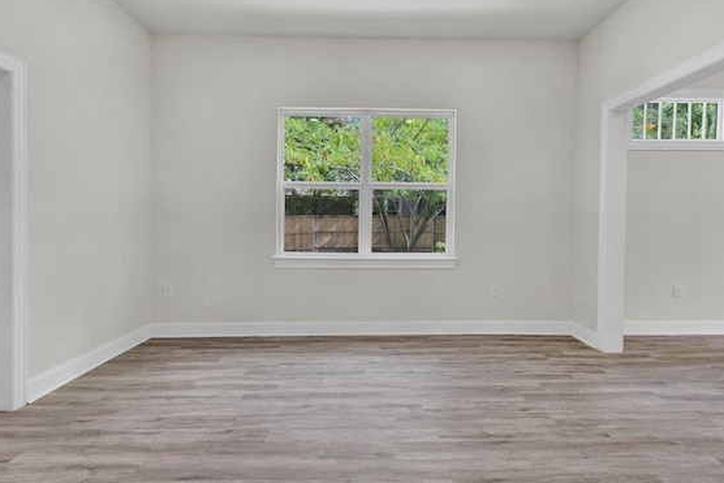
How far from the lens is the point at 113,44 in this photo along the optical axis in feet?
12.6

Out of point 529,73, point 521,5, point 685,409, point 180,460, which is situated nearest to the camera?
point 180,460

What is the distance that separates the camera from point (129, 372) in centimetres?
355

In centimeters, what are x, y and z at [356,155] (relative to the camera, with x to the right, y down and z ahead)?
(-6, -88, 466)

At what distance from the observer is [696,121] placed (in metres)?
4.68

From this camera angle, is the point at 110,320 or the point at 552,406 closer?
the point at 552,406

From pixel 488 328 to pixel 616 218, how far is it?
1595mm

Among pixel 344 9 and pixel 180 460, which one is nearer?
pixel 180 460

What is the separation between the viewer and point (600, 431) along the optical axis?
2.56 m

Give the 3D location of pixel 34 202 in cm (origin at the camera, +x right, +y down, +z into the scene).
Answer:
(-208, -25, 294)

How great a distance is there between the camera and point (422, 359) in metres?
3.85

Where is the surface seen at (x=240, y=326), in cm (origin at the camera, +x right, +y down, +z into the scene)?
(-121, 84, 462)

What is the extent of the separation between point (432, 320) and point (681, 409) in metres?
2.23

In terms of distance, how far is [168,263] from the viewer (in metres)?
4.57

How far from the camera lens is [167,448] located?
2375 mm

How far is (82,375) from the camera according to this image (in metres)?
3.46

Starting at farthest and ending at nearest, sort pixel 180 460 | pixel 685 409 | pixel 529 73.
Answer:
pixel 529 73, pixel 685 409, pixel 180 460

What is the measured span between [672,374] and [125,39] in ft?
17.3

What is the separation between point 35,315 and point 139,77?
2.38m

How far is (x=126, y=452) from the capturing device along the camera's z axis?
2343 mm

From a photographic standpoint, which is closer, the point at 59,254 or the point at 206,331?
the point at 59,254

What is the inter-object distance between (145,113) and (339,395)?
3.21 meters

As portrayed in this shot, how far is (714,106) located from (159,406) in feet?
19.0
